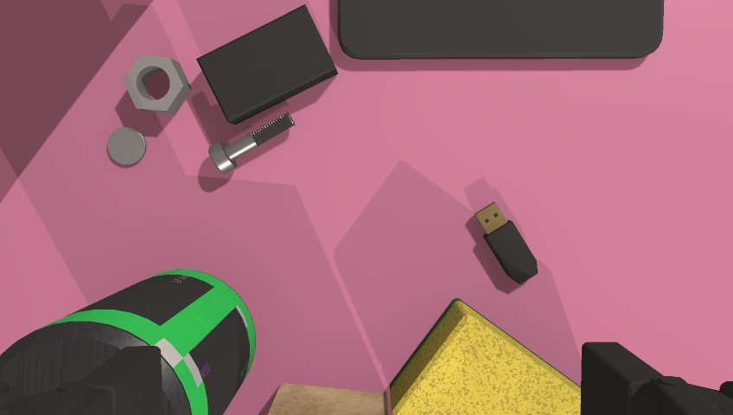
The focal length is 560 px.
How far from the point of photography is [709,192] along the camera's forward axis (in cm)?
28.7

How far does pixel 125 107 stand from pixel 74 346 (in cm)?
14.5

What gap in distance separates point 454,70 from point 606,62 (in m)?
0.076

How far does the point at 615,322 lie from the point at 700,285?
0.156 ft

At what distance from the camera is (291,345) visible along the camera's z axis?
0.293 m

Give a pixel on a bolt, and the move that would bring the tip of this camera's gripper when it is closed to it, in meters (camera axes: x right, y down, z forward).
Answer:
[246, 143], offset (-0.060, -0.075, 0.136)

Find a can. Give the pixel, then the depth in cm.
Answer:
(148, 314), 20.7 cm

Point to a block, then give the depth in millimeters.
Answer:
(267,66), 268 millimeters

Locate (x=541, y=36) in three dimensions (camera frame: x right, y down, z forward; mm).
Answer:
(85, -83, 275)

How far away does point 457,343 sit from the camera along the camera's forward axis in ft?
0.837

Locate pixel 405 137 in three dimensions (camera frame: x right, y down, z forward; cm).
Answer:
(2.0, -3.5, 28.6)

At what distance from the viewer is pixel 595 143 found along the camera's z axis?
0.286 m

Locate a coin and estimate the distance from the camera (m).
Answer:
(126, 145), 0.286 m

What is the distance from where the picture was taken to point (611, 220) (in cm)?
28.8

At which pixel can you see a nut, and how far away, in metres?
(143, 77), 0.278 metres

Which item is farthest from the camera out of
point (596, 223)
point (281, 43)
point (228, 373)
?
point (596, 223)

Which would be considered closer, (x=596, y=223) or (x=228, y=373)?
(x=228, y=373)

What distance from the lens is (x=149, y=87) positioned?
286 millimetres

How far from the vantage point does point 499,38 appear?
275 millimetres

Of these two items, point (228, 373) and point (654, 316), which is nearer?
point (228, 373)

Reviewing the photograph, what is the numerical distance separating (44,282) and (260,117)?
14.2cm

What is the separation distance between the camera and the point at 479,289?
291 mm

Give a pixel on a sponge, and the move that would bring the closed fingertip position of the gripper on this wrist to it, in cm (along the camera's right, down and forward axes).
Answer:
[479,373], offset (5.0, 3.2, 11.6)
